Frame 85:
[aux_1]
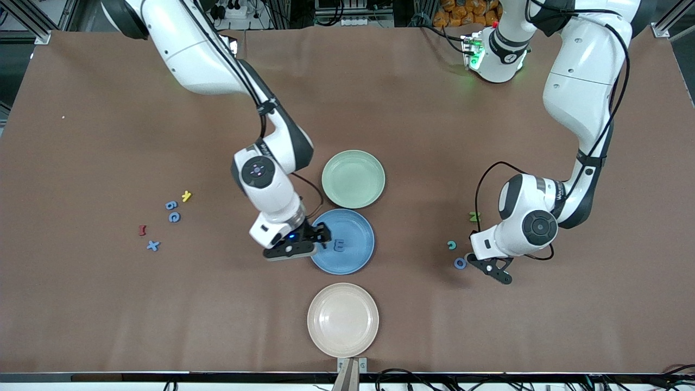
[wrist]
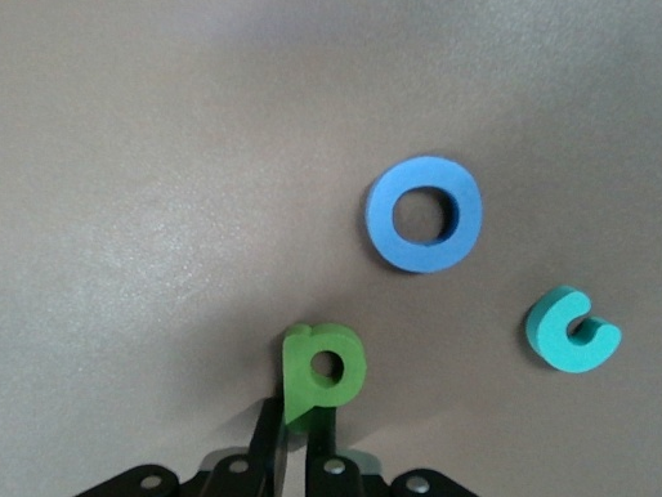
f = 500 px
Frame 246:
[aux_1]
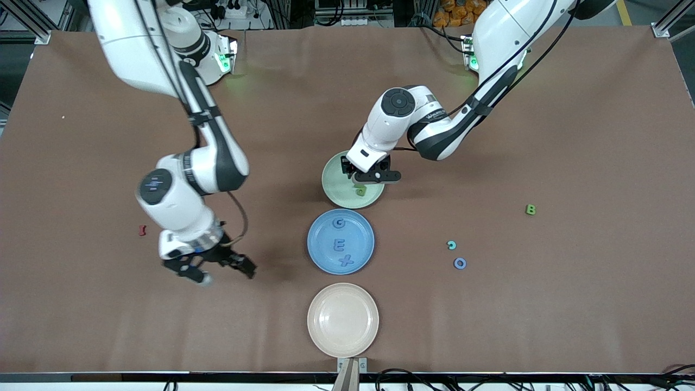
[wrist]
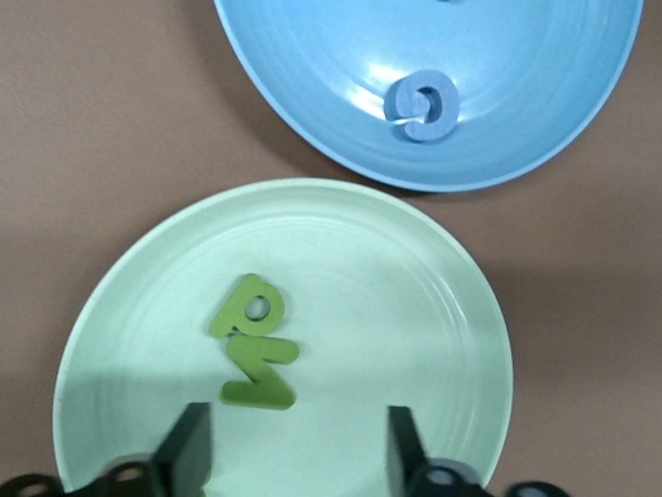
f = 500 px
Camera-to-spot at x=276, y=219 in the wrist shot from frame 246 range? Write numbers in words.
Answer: twenty-two centimetres
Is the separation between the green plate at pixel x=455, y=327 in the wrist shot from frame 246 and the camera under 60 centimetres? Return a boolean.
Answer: true
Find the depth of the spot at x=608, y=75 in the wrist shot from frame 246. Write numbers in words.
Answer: twenty-three centimetres
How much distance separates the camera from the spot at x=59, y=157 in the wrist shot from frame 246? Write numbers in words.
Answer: twenty centimetres
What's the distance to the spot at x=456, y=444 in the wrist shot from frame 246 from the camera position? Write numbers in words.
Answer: twenty-five centimetres
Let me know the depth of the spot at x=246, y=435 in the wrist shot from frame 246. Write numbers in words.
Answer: twenty-three centimetres
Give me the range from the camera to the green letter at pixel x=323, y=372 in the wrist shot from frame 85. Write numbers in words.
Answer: sixteen centimetres
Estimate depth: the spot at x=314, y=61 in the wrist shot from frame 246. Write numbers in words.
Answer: twenty-two centimetres
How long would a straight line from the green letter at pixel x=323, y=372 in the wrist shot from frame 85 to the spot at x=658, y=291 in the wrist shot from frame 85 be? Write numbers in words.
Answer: eleven centimetres
